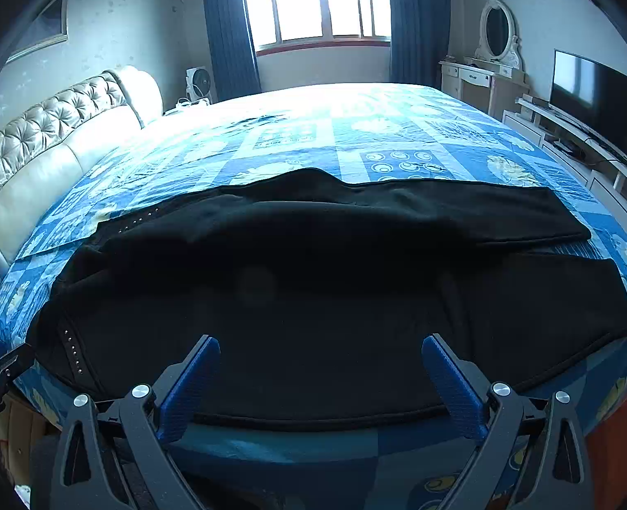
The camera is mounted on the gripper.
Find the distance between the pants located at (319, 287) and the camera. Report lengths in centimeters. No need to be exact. Roughly 22 cm from the viewpoint.
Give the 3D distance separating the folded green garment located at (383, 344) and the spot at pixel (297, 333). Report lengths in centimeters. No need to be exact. There isn't a folded green garment in this view.
